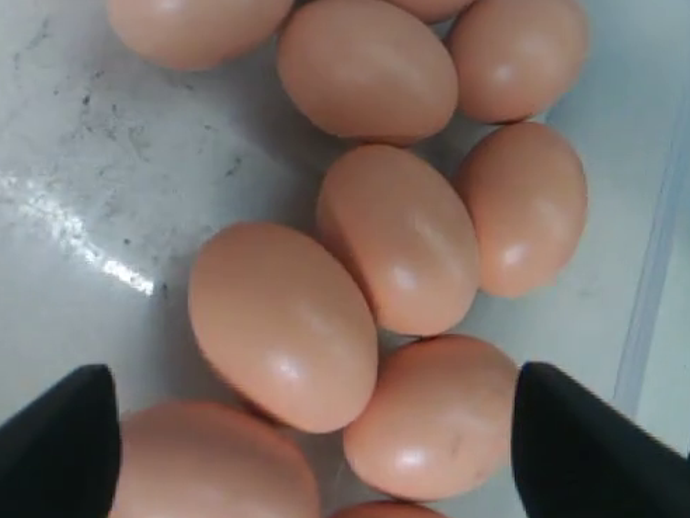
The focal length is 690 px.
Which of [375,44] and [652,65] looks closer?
[375,44]

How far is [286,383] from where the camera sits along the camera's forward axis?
6.33 inches

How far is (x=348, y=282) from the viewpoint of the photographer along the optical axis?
173 millimetres

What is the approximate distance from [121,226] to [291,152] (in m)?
0.06

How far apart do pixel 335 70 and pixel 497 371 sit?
3.64 inches

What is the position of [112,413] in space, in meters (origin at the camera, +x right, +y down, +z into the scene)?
(-0.039, 0.026, 0.114)

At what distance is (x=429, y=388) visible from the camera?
182 mm

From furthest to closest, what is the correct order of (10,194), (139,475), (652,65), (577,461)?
(652,65)
(10,194)
(139,475)
(577,461)

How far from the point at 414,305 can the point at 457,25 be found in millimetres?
97

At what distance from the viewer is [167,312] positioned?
7.59 inches

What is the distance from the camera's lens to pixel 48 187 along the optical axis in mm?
181

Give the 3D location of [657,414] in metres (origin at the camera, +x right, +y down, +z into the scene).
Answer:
(0.127, 0.063, 0.294)

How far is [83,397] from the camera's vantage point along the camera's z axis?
102mm

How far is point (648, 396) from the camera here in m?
0.29

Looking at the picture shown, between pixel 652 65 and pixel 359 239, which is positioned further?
pixel 652 65

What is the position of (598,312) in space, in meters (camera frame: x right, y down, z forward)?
(0.100, 0.021, 0.282)

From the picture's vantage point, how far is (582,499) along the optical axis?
97mm

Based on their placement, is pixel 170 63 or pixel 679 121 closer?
pixel 170 63

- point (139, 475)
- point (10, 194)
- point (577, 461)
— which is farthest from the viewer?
point (10, 194)

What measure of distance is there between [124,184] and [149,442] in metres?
0.07

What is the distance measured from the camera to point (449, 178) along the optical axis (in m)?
0.24

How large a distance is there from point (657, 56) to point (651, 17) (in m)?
0.02

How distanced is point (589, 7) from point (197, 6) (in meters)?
0.19
